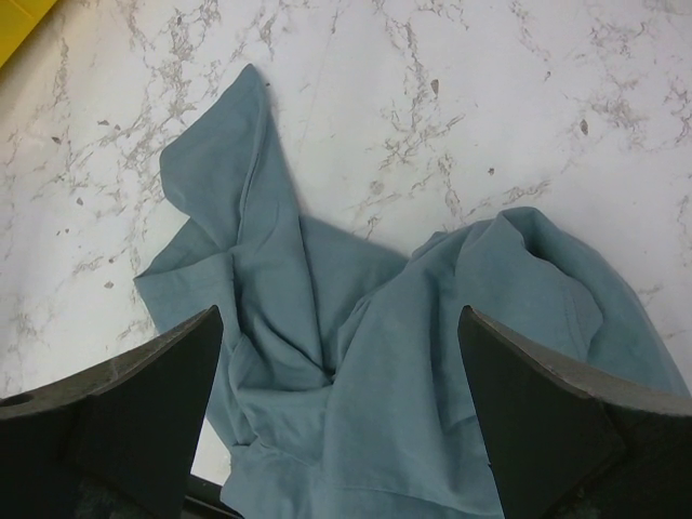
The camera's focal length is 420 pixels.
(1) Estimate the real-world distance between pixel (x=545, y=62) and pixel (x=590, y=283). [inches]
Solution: 8.0
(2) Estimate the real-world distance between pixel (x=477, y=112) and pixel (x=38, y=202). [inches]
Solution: 18.6
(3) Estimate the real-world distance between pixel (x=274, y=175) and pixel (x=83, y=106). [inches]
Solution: 10.5
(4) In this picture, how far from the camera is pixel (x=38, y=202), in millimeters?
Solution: 466
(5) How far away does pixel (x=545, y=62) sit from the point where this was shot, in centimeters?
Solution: 35.7
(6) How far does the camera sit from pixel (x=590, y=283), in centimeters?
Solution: 27.4
